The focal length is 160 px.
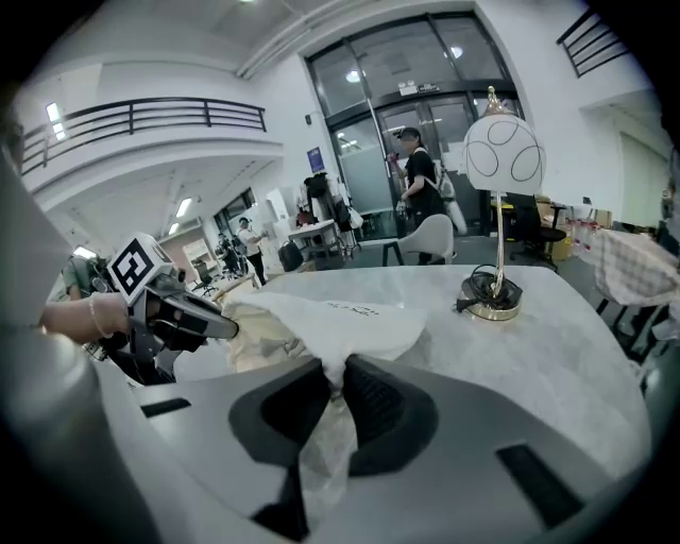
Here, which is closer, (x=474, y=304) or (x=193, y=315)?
(x=193, y=315)

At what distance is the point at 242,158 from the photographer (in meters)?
2.283

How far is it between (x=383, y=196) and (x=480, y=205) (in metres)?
1.749

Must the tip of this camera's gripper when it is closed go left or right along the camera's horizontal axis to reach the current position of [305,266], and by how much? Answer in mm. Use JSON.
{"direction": "left", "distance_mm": 502}

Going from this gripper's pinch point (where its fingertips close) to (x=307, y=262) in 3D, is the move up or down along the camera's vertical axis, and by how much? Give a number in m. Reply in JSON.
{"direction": "up", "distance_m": 0.272}

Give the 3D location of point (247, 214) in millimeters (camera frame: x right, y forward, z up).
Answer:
(-2340, 3610, 1595)

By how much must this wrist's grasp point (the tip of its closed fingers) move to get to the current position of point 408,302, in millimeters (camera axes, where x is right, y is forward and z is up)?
(183, 279, -12)

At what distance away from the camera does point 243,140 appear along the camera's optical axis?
2024 mm

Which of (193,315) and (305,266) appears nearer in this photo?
(193,315)

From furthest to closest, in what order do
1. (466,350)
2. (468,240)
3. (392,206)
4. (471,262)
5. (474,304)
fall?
(392,206)
(468,240)
(471,262)
(474,304)
(466,350)

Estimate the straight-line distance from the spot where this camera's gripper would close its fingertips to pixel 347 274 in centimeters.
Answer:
51.5

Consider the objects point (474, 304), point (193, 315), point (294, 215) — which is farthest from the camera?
point (294, 215)

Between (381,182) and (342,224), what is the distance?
110.3cm

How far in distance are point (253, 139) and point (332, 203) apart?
74.15 inches

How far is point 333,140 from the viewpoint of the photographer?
2554 mm

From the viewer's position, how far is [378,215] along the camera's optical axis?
301.2 cm

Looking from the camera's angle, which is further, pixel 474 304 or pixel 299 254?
pixel 299 254

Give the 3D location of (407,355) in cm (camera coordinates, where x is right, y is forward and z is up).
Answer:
(12.3, 25.9, -14.1)

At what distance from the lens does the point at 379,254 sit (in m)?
2.731

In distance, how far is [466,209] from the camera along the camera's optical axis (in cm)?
219.8

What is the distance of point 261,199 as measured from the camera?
11.789 feet

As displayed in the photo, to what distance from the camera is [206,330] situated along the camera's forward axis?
6.32 inches

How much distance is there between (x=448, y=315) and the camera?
1.008 feet

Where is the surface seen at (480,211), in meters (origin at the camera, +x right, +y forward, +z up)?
(2.408, 2.095, 1.102)

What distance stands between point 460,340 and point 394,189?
2.997 m

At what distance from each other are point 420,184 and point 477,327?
1436 millimetres

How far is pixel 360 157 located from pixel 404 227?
156.4cm
